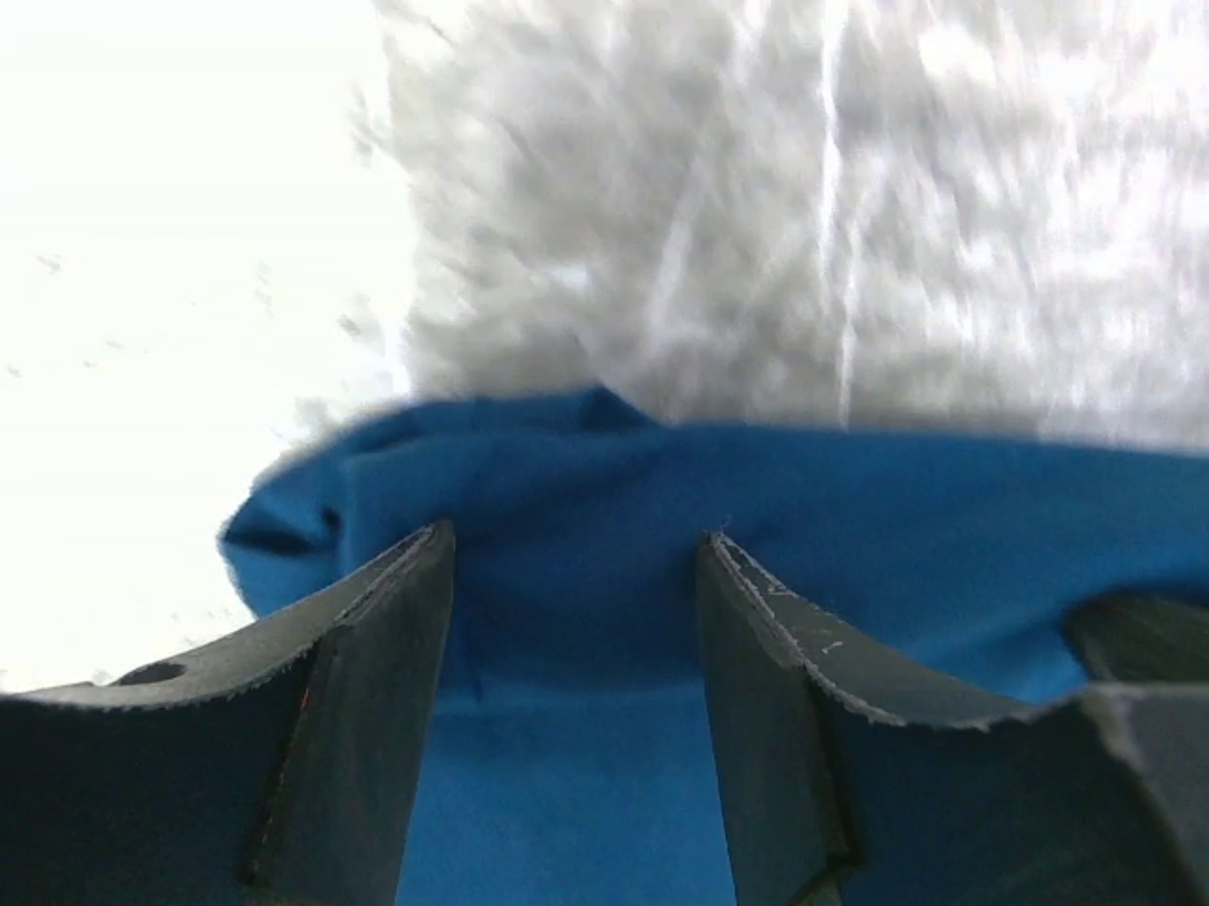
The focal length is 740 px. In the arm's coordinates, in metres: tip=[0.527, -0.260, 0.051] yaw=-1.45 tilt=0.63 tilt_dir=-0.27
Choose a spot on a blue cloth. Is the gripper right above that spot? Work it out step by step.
Blue cloth: at (569, 791)
Where the gripper would land: (557, 519)
Offset right in the image: about 0.002 m
Offset up in the image: about -0.074 m
Image right, in the arm's axes = (cos(yaw), sin(yaw)) = (cos(-1.45), sin(-1.45)) = (0.121, -0.993)
Image up, in the arm's axes = (-sin(yaw), cos(yaw)) = (0.993, 0.121)
Move = offset right * image right + offset up * image up = 0.002 * (0.121, -0.993) + (-0.074) * (0.993, 0.121) = (-0.073, -0.011) m
New position = tip + move = (0.527, -0.260) + (-0.073, -0.011) = (0.454, -0.271) m
Length of the move = sqrt((-0.073)^2 + (-0.011)^2) = 0.074 m
Lined up (within 0.02 m)? 0.074 >= 0.02, so no
